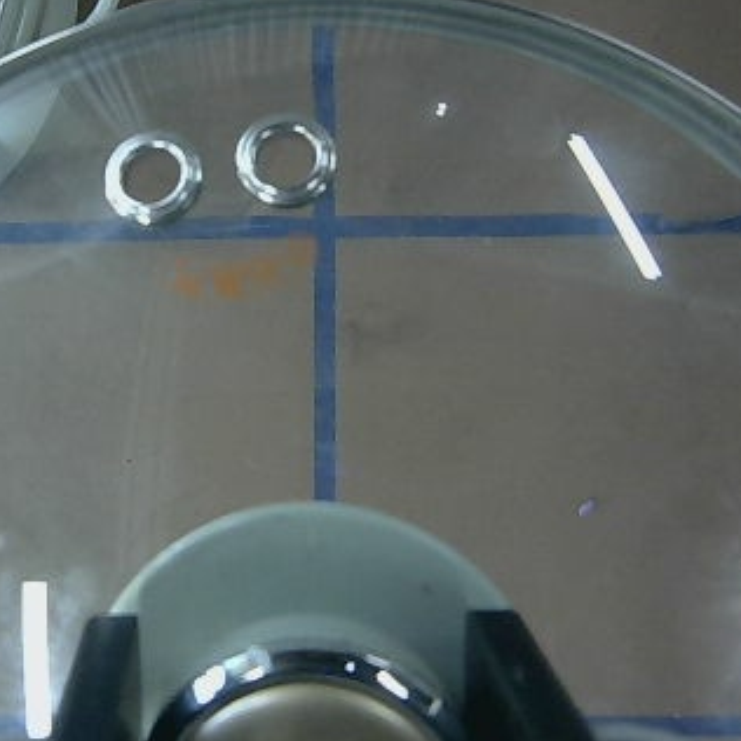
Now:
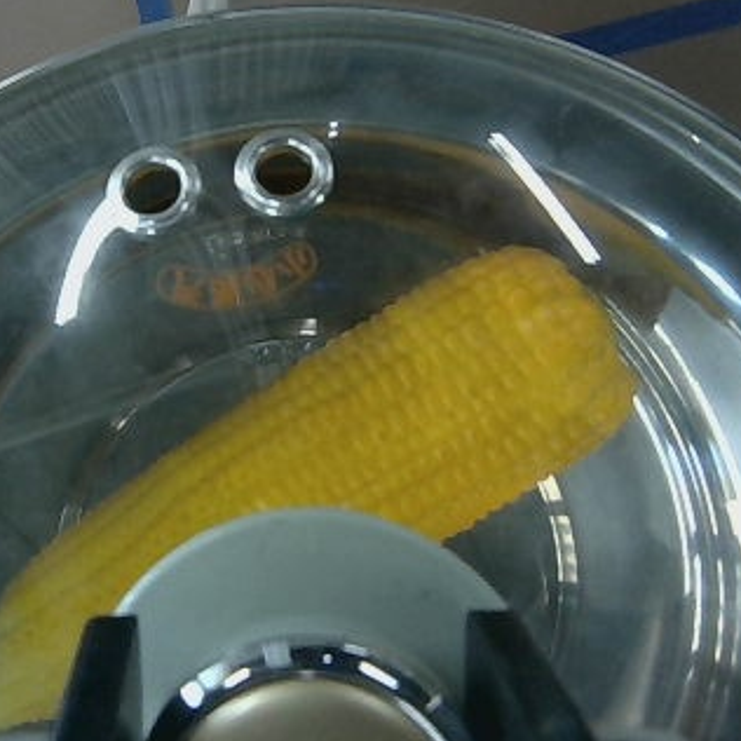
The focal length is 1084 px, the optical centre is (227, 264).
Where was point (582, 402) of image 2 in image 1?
out of view
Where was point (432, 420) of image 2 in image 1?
out of view
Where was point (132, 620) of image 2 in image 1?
on the gripper
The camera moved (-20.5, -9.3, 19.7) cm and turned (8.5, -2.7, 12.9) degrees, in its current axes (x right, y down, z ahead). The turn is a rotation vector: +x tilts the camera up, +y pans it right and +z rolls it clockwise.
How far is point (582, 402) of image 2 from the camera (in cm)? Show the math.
Match in image 1: out of view, so can't triangulate
Depth by eye ≈ 22.9 cm
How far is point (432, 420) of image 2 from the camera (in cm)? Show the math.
Match in image 1: out of view, so can't triangulate
Depth by eye ≈ 22.9 cm
